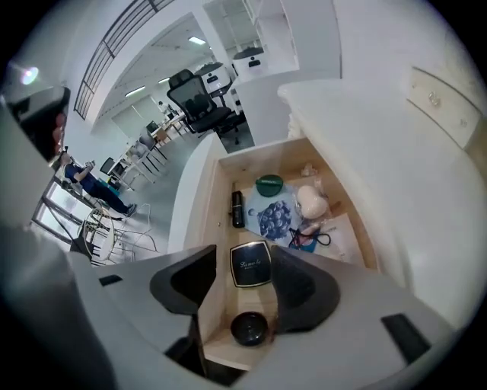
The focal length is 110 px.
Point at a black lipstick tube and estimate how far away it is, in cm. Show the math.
Pixel: (237, 209)
Edge pixels: (236, 191), (239, 227)
Size in pixels = sqrt((239 - 236)^2 + (227 - 191)^2) = 36 px
Real size ≈ 7.3 cm
Distance = focal length * real size / size in pixels = 110 * 7.3 / 36 = 22.3 cm
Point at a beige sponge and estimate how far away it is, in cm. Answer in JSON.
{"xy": [310, 202], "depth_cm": 16.8}
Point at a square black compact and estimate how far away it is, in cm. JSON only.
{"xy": [250, 263], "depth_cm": 15.6}
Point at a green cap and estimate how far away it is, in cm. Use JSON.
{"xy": [269, 184], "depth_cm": 23.3}
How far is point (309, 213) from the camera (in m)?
0.167
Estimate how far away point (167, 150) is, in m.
2.737
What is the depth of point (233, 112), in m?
1.649
